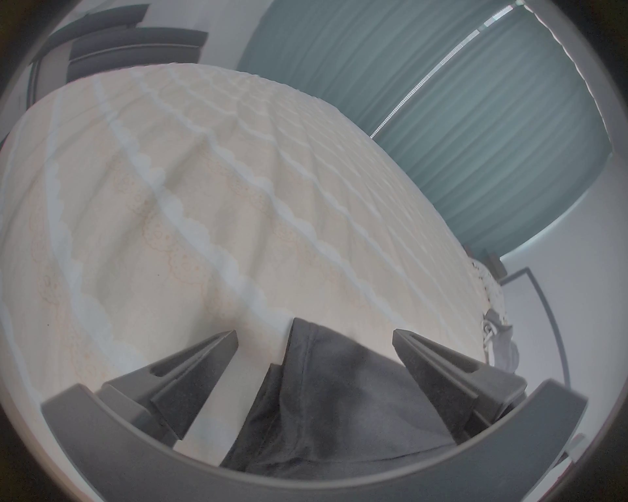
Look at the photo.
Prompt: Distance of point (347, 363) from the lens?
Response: Approximately 10.4 centimetres

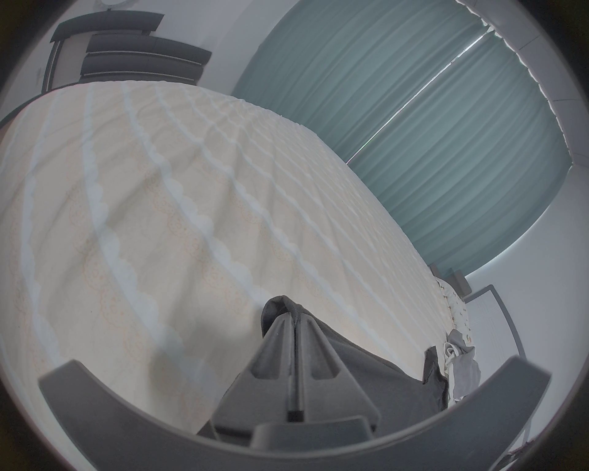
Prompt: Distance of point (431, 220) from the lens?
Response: Approximately 116.8 centimetres

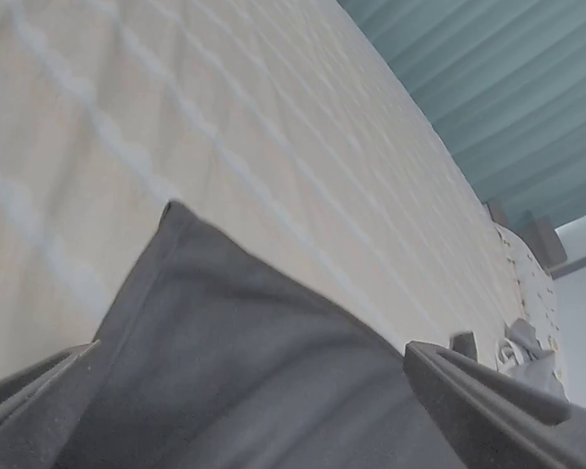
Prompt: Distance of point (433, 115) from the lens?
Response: Approximately 146.4 centimetres

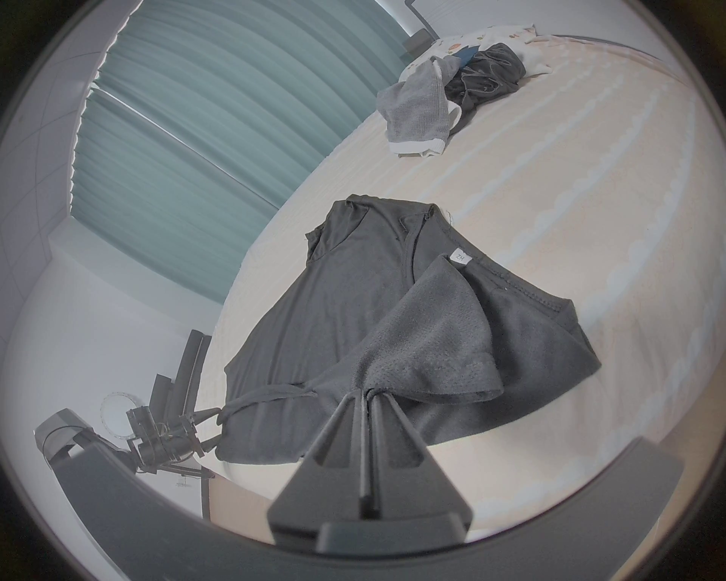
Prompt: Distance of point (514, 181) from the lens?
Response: Approximately 15.5 centimetres

